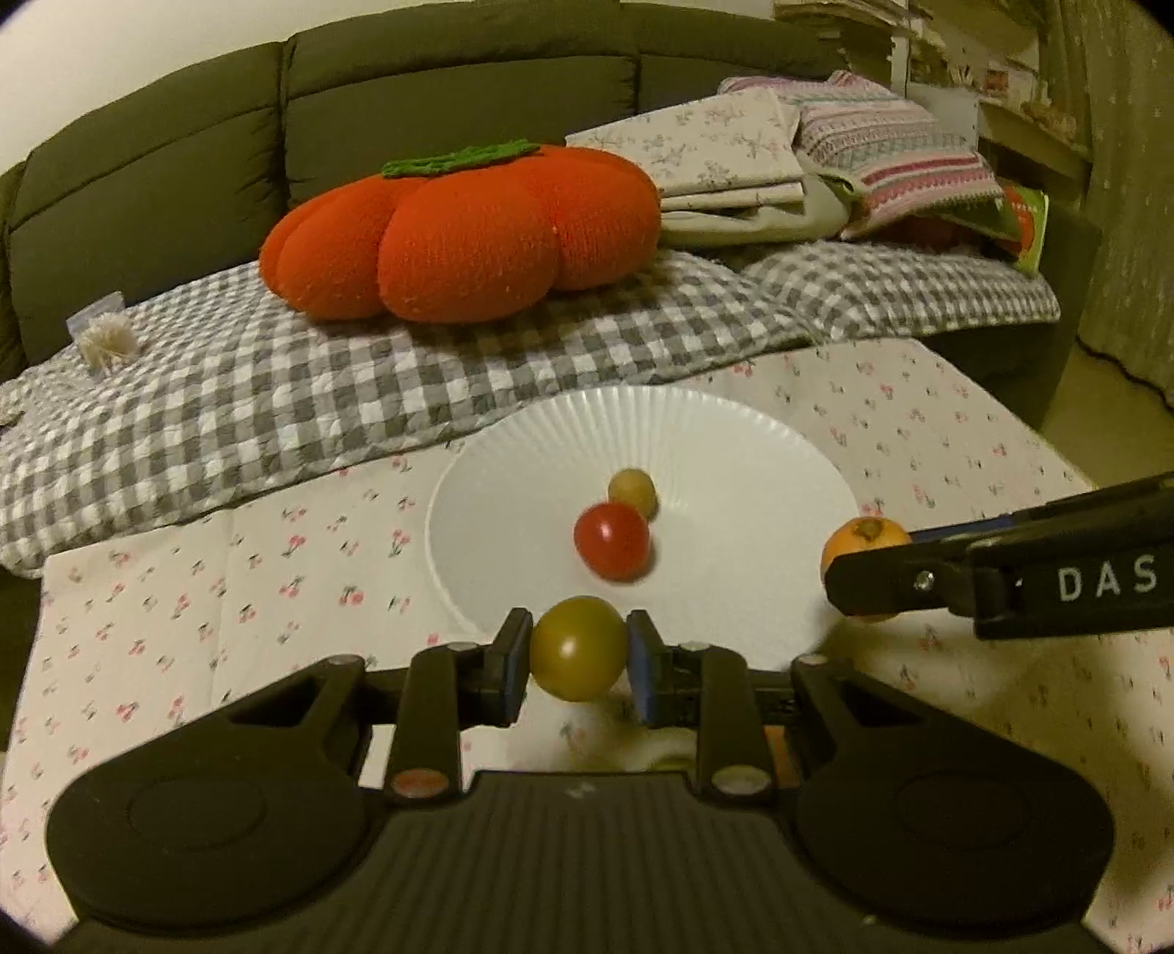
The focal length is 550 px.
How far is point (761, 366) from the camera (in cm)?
39.7
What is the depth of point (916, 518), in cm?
29.2
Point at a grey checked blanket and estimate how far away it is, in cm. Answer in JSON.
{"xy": [242, 398], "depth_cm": 33.2}
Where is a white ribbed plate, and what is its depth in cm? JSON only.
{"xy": [752, 501], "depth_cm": 29.1}
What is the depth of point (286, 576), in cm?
28.3
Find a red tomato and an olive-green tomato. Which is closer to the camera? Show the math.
Red tomato: at (613, 541), depth ≈ 25.7 cm
Olive-green tomato: at (580, 637), depth ≈ 13.6 cm
Comparison: 13.6 < 25.7
Closer to the camera: olive-green tomato
